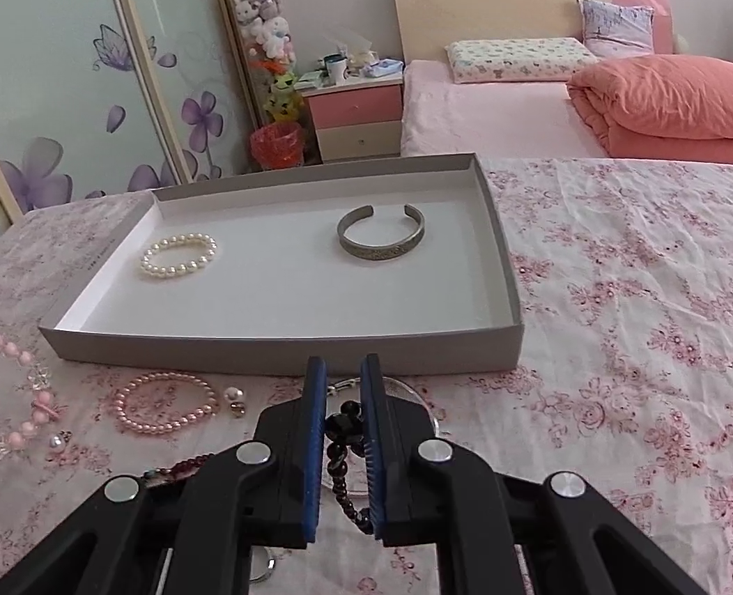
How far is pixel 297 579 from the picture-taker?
0.507ft

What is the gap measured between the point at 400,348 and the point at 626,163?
1.112 ft

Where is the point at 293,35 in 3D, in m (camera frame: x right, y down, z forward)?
(-0.371, -1.368, 1.936)

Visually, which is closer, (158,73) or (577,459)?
(577,459)

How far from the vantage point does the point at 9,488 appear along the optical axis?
0.186 meters

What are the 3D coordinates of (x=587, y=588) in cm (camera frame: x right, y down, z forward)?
(3.1, 4.1, 4.4)

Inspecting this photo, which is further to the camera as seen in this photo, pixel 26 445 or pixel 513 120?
pixel 513 120

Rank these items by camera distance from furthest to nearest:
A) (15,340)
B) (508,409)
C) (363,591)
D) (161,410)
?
(15,340) → (161,410) → (508,409) → (363,591)

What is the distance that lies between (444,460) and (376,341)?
0.442ft

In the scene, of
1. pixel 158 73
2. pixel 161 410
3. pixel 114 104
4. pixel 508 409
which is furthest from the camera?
pixel 158 73

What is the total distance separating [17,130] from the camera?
80.4 centimetres

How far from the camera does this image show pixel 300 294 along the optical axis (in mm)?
293

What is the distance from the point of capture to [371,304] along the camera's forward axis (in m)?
0.275

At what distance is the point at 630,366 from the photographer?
205 millimetres

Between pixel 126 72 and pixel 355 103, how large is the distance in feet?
3.374

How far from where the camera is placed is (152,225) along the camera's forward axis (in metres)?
0.399

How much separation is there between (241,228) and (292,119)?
6.198ft

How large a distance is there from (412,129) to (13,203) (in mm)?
1185

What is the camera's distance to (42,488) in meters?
0.189

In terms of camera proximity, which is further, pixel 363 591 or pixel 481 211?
pixel 481 211

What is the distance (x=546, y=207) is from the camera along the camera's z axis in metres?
0.332

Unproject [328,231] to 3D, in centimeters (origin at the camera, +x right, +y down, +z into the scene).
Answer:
(-3.1, -5.3, 34.5)

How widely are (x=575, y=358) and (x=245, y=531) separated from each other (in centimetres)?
20.7
